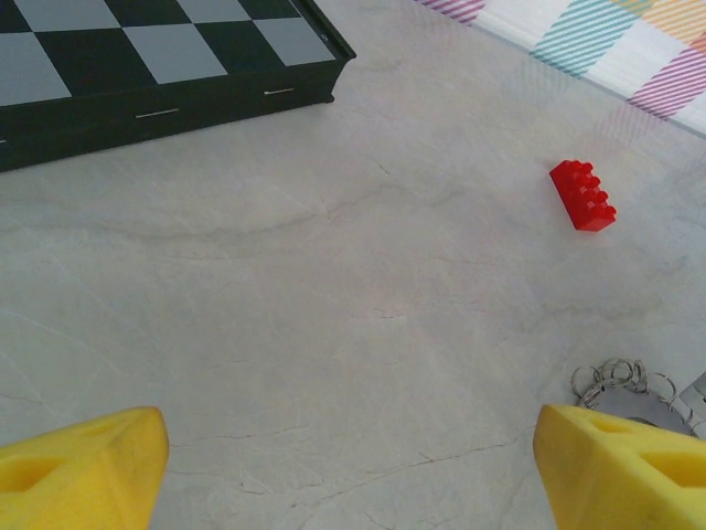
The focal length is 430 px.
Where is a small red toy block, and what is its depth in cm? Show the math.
Position in the image: (591, 214)
Edges: (566, 160), (600, 229)
Apparent size = √((600 − 566)² + (229 − 160)²) = 77 px
Physical size ≈ 7.0 cm
Depth = focal length × physical size / apparent size = 430 × 7.0 / 77 = 39.1 cm
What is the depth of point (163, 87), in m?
0.217
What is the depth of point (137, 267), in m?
0.210
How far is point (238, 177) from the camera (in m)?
0.259
